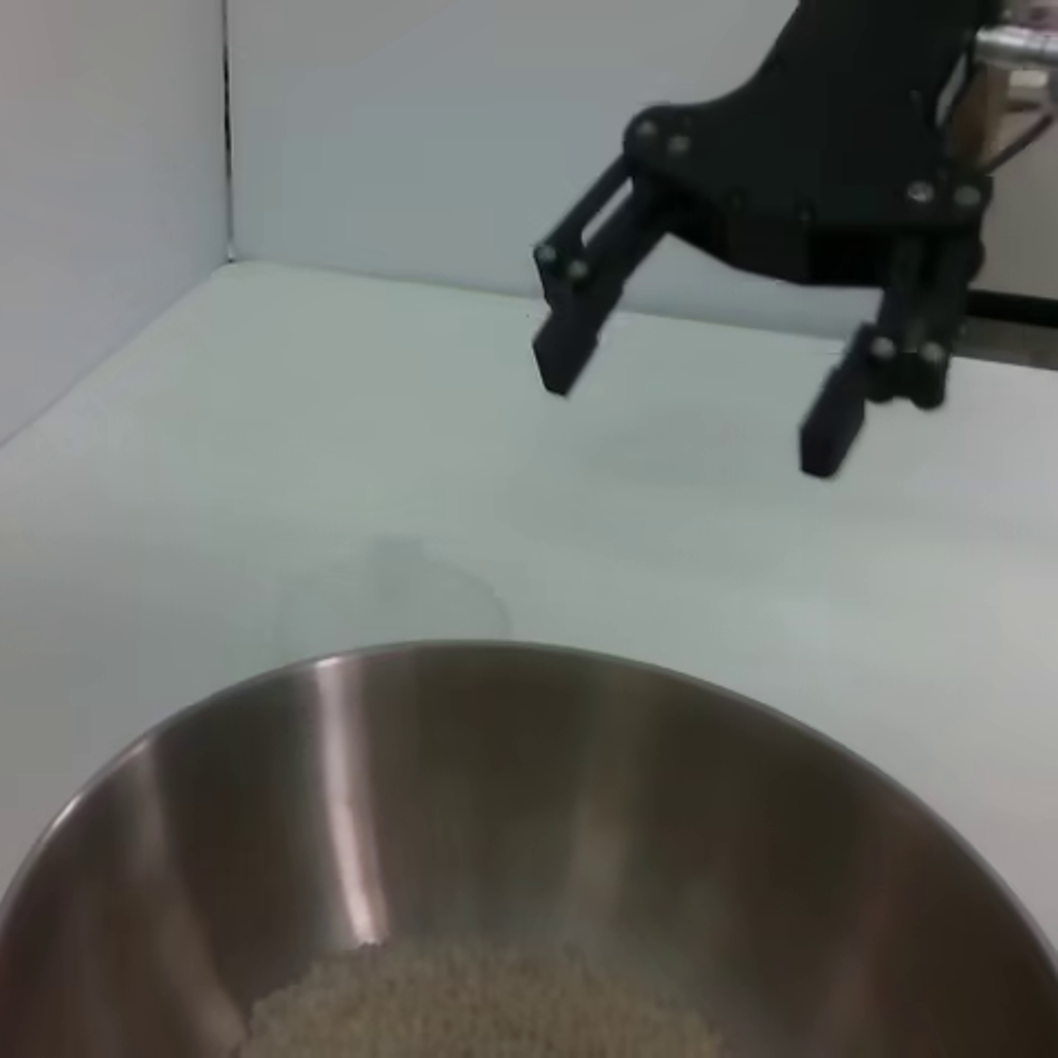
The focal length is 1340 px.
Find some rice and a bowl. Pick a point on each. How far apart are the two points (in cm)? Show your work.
Rice: at (486, 1023), depth ≈ 36.4 cm
Bowl: at (530, 772), depth ≈ 38.2 cm
Offset across the image ≈ 6.6 cm
Depth offset = 38.2 - 36.4 = 1.8 cm
Straight-line distance = √(offset across the image² + depth offset²) = √(6.6² + 1.8²) = 6.8 cm
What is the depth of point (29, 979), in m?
0.289
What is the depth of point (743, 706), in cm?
36.0
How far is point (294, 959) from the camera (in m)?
0.373
